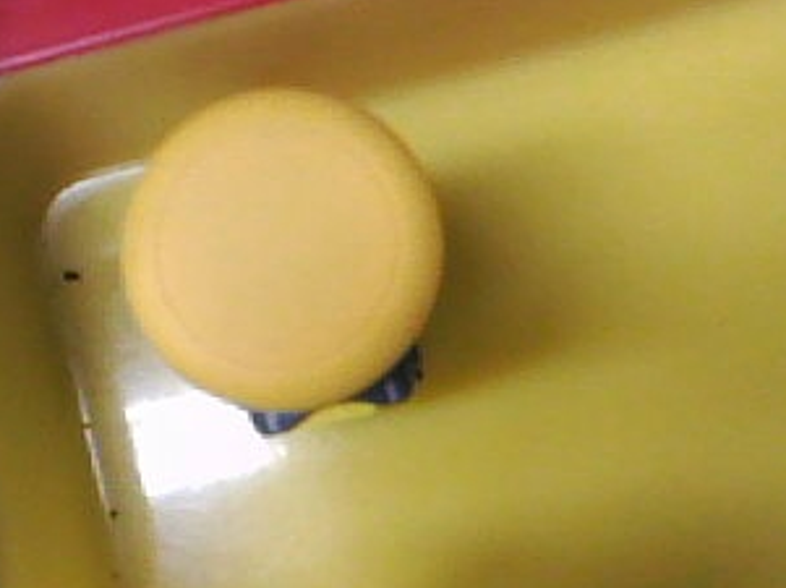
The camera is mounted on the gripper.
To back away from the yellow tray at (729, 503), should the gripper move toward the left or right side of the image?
left
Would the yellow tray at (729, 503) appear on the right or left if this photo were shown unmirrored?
right
